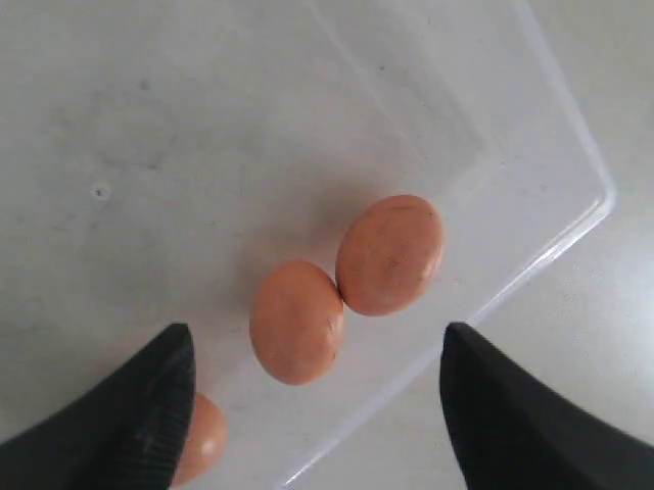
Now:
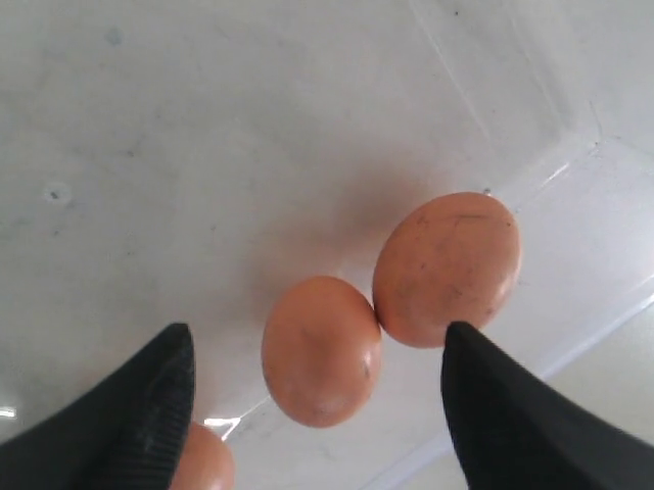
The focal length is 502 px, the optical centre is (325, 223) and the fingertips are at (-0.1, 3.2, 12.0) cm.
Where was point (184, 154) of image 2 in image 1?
[191, 168]
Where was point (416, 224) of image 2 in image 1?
[365, 217]
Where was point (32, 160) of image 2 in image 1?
[84, 167]
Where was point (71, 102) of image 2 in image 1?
[112, 129]
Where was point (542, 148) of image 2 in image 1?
[461, 166]
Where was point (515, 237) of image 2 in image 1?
[436, 223]
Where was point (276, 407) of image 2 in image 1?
[261, 370]
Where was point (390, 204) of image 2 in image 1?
[347, 207]
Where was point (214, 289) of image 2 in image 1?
[210, 274]
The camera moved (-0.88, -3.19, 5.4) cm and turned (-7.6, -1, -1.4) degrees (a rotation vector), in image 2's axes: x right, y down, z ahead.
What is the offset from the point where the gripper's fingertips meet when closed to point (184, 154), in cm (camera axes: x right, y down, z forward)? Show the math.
Same point in image 1: (191, 168)
Lens distortion: small
Without the rotation = (191, 168) rotated by (7.6, 1, 1.4) degrees = (199, 96)
Disparity in y = 96 − 154 = -58 px
Pixels from centre = 96 − 223 = -127 px
Depth = (focal length × move down − pixels from centre × move ahead) / disparity = (502 × (-3.19) − (-127) × 5.4) / (-58) = (-1601.38 − (-685.8)) / (-58) = -915.58 / (-58) = 15.8 cm
Right of the camera = (x − centre x) × depth / focal length = (184 − 325) × 15.8 / 502 = -4.4 cm
Down from the camera = (y − centre y) × depth / focal length = (154 − 223) × 15.8 / 502 = -2.2 cm
From the fingertips = (right, down, depth) − fingertips = (-4.4, -2.2, 15.8) − (-0.1, 3.2, 12.0) = (-4.3, -5.4, 3.8) cm
Between the fingers? no
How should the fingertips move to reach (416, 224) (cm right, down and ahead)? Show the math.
Same point in image 1: (365, 217)
Lens distortion: small
Without the rotation = (365, 217) rotated by (7.6, 1, 1.4) degrees = (375, 151)
Disparity in y = 151 − 224 = -73 px
Pixels from centre = 151 − 223 = -72 px
Depth = (focal length × move down − pixels from centre × move ahead) / disparity = (502 × (-3.19) − (-72) × 5.4) / (-73) = (-1601.38 − (-388.8)) / (-73) = -1212.58 / (-73) = 16.6 cm
Right of the camera = (x − centre x) × depth / focal length = (416 − 325) × 16.6 / 502 = 3.0 cm
Down from the camera = (y − centre y) × depth / focal length = (224 − 223) × 16.6 / 502 = 0.0 cm
From the fingertips = (right, down, depth) − fingertips = (3.0, 0.0, 16.6) − (-0.1, 3.2, 12.0) = (3.1, -3.2, 4.6) cm
Between the fingers? no
